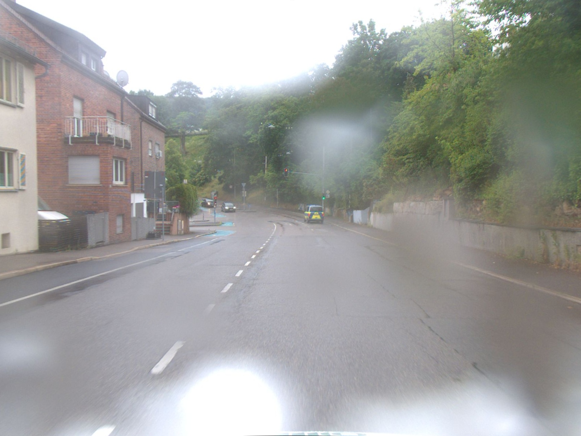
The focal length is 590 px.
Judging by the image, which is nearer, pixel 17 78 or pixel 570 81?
pixel 570 81

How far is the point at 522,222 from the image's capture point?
19.3 meters

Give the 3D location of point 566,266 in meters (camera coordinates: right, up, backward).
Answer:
(7.40, -1.23, -15.76)

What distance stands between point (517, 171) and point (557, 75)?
5481 mm

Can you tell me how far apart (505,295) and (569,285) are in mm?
1825

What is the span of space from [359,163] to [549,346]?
51562 millimetres

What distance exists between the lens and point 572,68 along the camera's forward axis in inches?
606

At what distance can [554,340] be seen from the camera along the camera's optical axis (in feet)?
24.4

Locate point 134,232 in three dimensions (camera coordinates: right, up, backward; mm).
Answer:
(-8528, -772, -32005)

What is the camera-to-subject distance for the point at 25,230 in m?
20.3

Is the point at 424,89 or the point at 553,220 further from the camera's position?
the point at 424,89

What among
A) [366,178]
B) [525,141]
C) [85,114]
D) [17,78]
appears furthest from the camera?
[366,178]

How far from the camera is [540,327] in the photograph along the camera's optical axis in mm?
8273

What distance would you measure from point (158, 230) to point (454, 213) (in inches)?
695

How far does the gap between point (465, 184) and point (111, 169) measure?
53.2 ft

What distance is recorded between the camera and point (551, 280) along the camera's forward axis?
43.5ft

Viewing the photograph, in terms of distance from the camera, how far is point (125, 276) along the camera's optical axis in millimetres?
13990

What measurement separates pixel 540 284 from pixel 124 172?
23.0 metres

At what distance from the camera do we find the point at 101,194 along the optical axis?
90.3ft

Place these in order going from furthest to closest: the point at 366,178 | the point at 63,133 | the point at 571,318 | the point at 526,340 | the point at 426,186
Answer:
the point at 366,178 → the point at 426,186 → the point at 63,133 → the point at 571,318 → the point at 526,340

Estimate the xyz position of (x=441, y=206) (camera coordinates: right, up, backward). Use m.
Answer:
(7.96, 0.58, -30.85)

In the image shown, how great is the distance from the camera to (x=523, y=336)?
7.69 meters

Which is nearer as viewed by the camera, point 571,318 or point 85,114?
point 571,318
